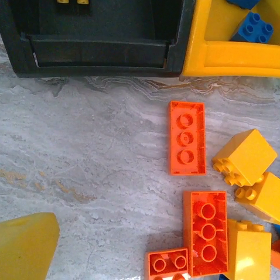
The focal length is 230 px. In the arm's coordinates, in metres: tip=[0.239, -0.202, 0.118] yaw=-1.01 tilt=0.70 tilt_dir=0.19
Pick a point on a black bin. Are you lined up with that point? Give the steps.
Black bin: at (97, 52)
Where the gripper would land, going straight down: (135, 205)
Offset right in the image ~ -0.036 m
Offset up in the image ~ 0.108 m
Image right, in the arm's axes = (cos(yaw), sin(yaw)) = (cos(-1.01), sin(-1.01)) = (0.532, -0.847)
Image up, in the arm's axes = (-sin(yaw), cos(yaw)) = (0.847, 0.532)
Move = offset right * image right + offset up * image up = -0.036 * (0.532, -0.847) + 0.108 * (0.847, 0.532) = (0.072, 0.088) m
Target = tip + move = (0.239, -0.202) + (0.072, 0.088) = (0.311, -0.114) m
Length of the move = sqrt(0.072**2 + 0.088**2) = 0.114 m
Lined up (within 0.02 m)? 0.114 >= 0.02, so no
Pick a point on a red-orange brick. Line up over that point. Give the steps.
Red-orange brick: at (205, 233)
Where the gripper would land, going straight down: (135, 205)
Offset right in the image ~ 0.056 m
Offset up in the image ~ -0.022 m
Image right, in the arm's axes = (cos(yaw), sin(yaw)) = (cos(-1.01), sin(-1.01)) = (0.532, -0.847)
Image up, in the arm's axes = (-sin(yaw), cos(yaw)) = (0.847, 0.532)
Move = offset right * image right + offset up * image up = 0.056 * (0.532, -0.847) + (-0.022) * (0.847, 0.532) = (0.011, -0.059) m
Target = tip + move = (0.239, -0.202) + (0.011, -0.059) = (0.250, -0.261) m
Length of the move = sqrt(0.011**2 + (-0.059)**2) = 0.060 m
Already lined up (within 0.02 m)? 0.060 >= 0.02, so no
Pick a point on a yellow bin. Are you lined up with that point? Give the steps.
Yellow bin: at (242, 57)
Where the gripper would land, going straight down: (135, 205)
Offset right in the image ~ 0.080 m
Offset up in the image ~ 0.122 m
Image right, in the arm's axes = (cos(yaw), sin(yaw)) = (cos(-1.01), sin(-1.01)) = (0.532, -0.847)
Image up, in the arm's axes = (-sin(yaw), cos(yaw)) = (0.847, 0.532)
Move = offset right * image right + offset up * image up = 0.080 * (0.532, -0.847) + 0.122 * (0.847, 0.532) = (0.146, -0.003) m
Target = tip + move = (0.239, -0.202) + (0.146, -0.003) = (0.385, -0.205) m
Length of the move = sqrt(0.146**2 + (-0.003)**2) = 0.146 m
Lined up (within 0.02 m)? 0.146 >= 0.02, so no
